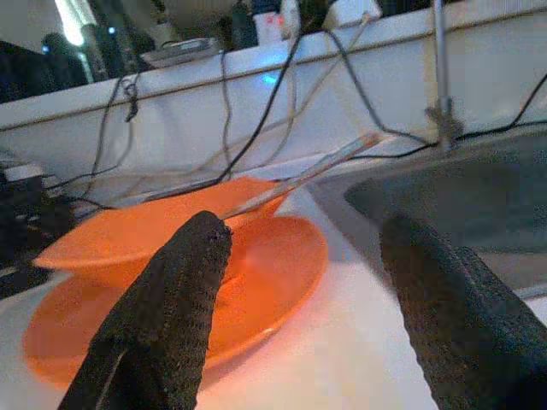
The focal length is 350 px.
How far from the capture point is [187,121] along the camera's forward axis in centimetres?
60.6

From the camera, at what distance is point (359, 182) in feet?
1.760

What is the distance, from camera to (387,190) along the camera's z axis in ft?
1.829

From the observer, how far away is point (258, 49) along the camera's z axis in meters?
0.573

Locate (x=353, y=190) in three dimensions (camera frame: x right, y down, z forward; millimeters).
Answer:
(116, -25, 522)

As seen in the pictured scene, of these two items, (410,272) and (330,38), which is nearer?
(410,272)

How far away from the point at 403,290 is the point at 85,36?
2.370 ft

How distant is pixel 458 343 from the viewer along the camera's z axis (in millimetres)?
65

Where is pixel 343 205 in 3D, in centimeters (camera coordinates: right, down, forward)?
(8.4, -0.2, 43.4)

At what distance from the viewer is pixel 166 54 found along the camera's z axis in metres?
0.531

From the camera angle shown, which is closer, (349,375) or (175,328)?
(175,328)

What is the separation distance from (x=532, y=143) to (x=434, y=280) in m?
0.631

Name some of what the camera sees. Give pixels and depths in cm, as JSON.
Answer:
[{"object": "orange plate", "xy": [255, 295], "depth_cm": 24.1}]

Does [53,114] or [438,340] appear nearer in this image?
[438,340]

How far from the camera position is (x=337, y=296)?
0.230 meters

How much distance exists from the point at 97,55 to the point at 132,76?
0.120 meters

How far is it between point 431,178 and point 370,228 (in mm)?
292

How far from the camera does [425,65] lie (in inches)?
23.85
